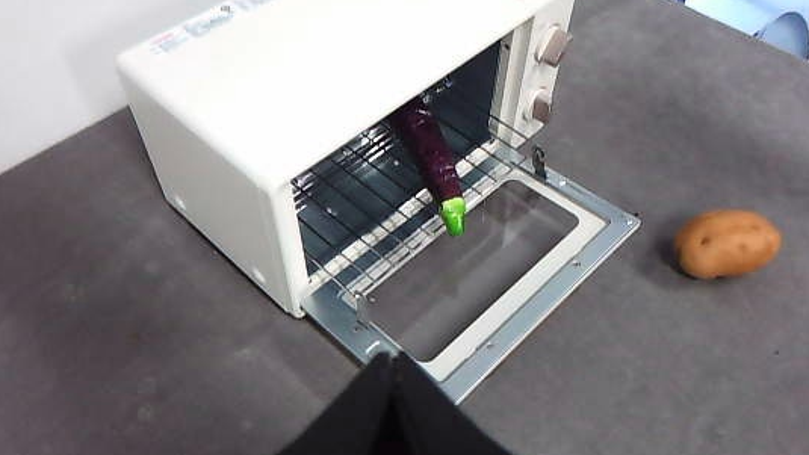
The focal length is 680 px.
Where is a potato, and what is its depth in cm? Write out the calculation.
Position in the image: (723, 242)
Edges: (724, 211), (732, 275)
Size in pixels = sqrt((732 - 724)^2 + (275 - 211)^2) = 64 px
Actual size: about 6.1 cm
Depth = focal length * actual size / size in pixels = 680 * 6.1 / 64 = 64.8 cm
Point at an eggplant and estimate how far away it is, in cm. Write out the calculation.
Position in the image: (415, 123)
Edges: (421, 175), (454, 157)
Size in pixels = sqrt((454 - 421)^2 + (175 - 157)^2) = 38 px
Actual size: about 3.4 cm
Depth = focal length * actual size / size in pixels = 680 * 3.4 / 38 = 60.8 cm
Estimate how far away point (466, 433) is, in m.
0.096
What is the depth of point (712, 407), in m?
0.584
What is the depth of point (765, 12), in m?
2.177
